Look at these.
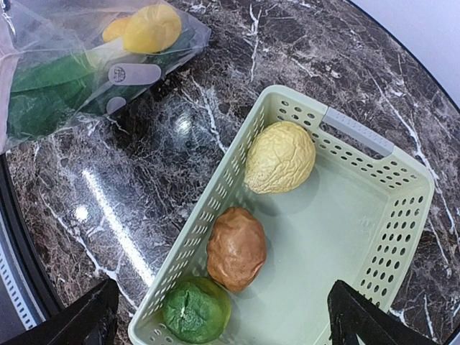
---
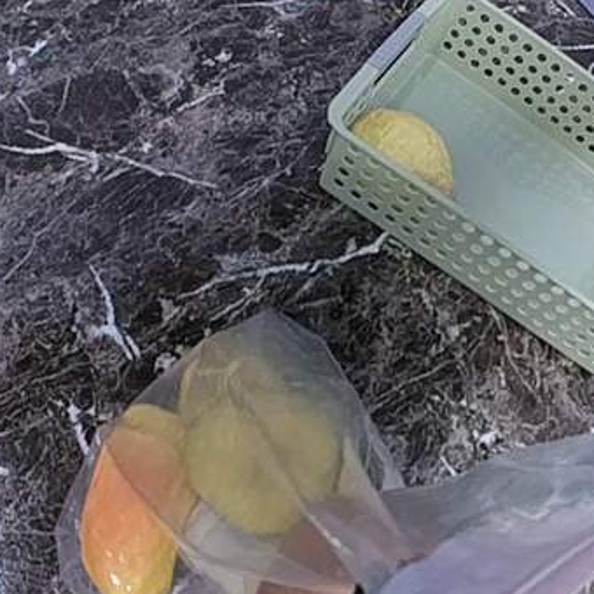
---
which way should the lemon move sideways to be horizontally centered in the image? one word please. left
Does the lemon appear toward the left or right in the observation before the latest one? left
